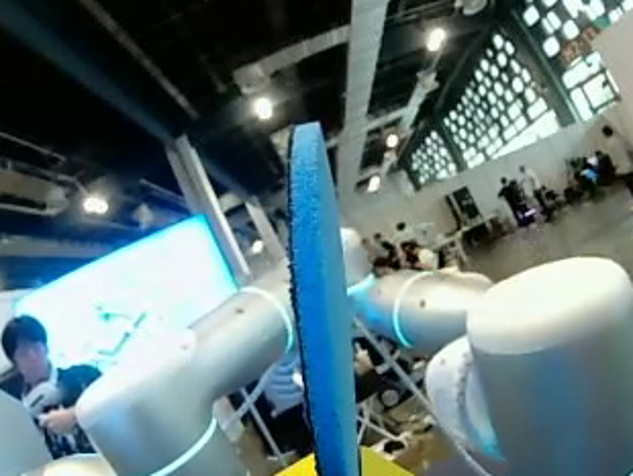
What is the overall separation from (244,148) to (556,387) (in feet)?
25.23

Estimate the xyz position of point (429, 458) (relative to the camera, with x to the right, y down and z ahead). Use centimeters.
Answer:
(66.6, 130.0, 224.5)

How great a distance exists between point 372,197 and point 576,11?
195.05 inches

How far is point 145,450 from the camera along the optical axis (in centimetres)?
32.4

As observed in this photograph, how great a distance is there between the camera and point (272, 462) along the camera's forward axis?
3.44m

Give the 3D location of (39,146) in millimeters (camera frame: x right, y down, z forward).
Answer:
(-3912, -1414, 5099)

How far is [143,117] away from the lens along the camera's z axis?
5.52 m

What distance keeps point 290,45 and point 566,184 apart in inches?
208.19

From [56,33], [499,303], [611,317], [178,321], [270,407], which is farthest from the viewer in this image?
[56,33]

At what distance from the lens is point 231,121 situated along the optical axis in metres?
6.75

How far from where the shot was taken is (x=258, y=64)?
6.18 metres

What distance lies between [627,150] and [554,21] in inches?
101.17

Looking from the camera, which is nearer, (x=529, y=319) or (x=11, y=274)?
(x=529, y=319)

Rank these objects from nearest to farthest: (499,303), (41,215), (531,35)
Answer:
(499,303) → (41,215) → (531,35)

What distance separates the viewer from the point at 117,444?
320 mm

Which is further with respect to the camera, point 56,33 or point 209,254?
point 56,33

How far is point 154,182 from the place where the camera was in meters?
6.70

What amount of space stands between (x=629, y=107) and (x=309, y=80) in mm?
5125

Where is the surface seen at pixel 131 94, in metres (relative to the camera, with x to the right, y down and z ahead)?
(-2.475, -1.964, 5.186)

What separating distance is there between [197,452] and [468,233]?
732.5cm

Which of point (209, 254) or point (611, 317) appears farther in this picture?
point (209, 254)

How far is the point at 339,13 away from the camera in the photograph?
5823 millimetres

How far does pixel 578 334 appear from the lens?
0.16m
